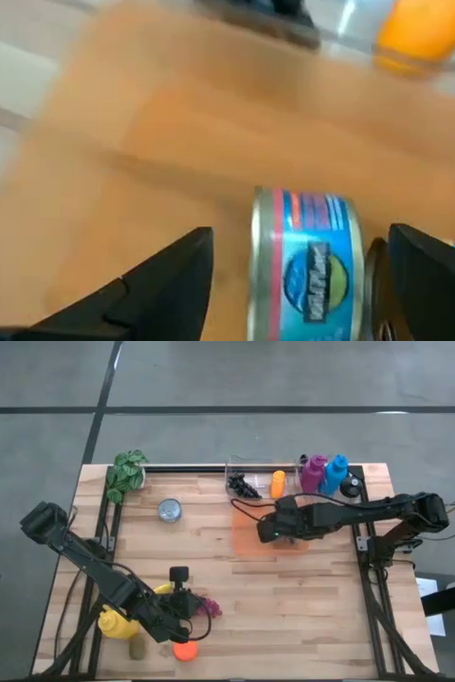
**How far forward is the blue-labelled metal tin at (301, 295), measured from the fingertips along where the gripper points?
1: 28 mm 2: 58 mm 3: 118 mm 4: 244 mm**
1

